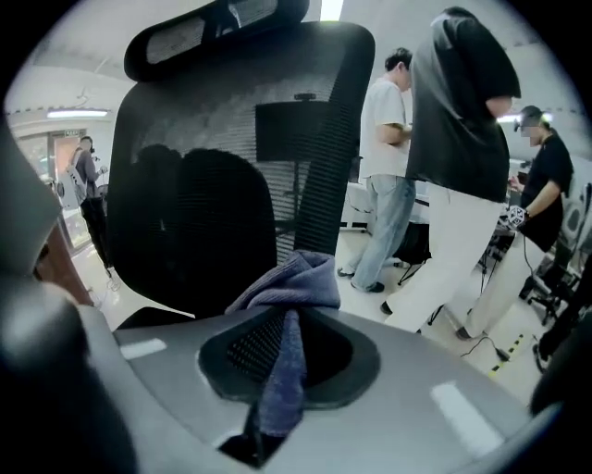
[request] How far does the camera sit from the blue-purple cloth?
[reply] 0.097 m
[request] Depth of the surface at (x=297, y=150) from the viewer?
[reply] 0.117 m
